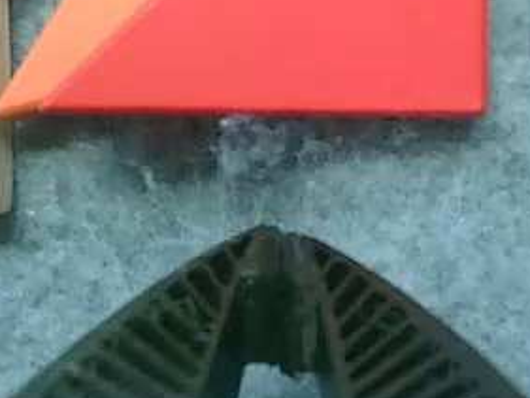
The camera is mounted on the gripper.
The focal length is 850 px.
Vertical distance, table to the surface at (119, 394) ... 2 in
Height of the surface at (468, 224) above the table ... 0 in
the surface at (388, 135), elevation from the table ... 0 in
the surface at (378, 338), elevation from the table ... 1 in
